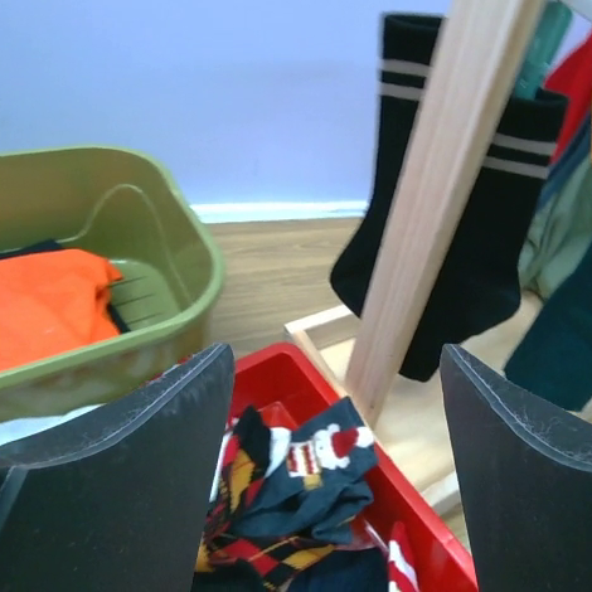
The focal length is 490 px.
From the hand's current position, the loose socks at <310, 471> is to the left.
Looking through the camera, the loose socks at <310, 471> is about fifteen inches away.
